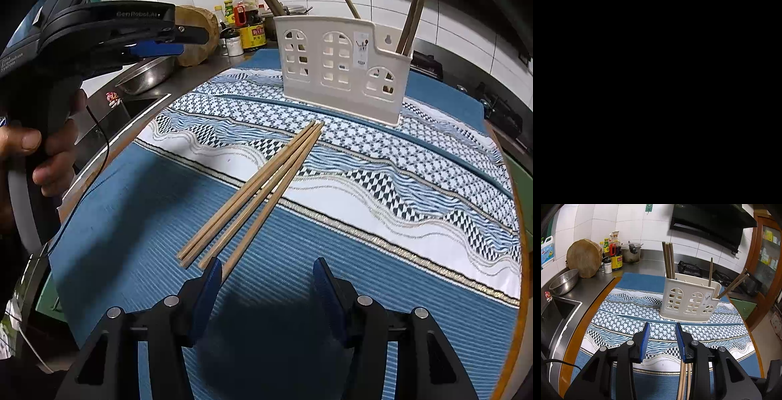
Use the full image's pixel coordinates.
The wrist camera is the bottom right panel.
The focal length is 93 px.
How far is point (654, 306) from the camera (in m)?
0.361
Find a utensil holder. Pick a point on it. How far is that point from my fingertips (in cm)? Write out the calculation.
Where the fingertips would meet: at (662, 325), depth ≈ 13.1 cm
Utensil holder: at (688, 300), depth ≈ 26.5 cm
Ahead = object depth − fingertip depth = 26.5 − 13.1 = 13.4 cm
Right of the fingertips ≈ 7.7 cm
Down from the fingertips ≈ -3.7 cm
Straight-line distance = √(ahead² + right² + down²) = √(13.4² + 7.7² + (-3.7)²) = 15.9 cm
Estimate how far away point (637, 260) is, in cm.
83.9
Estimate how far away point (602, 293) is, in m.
0.397
